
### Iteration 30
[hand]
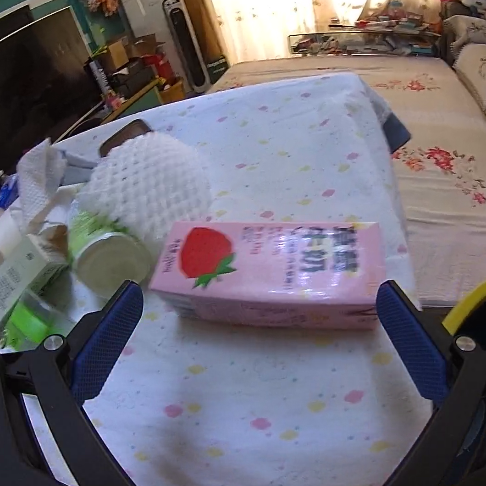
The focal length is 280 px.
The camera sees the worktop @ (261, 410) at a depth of 12.0 cm.

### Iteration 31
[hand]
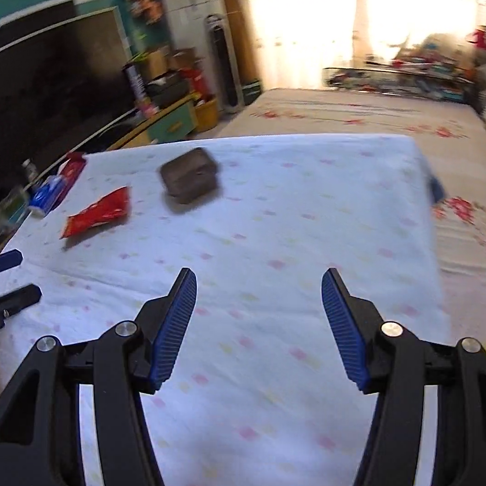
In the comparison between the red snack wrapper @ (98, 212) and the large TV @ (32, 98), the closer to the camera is the red snack wrapper.
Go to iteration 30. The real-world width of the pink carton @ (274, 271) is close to 5.7 cm.
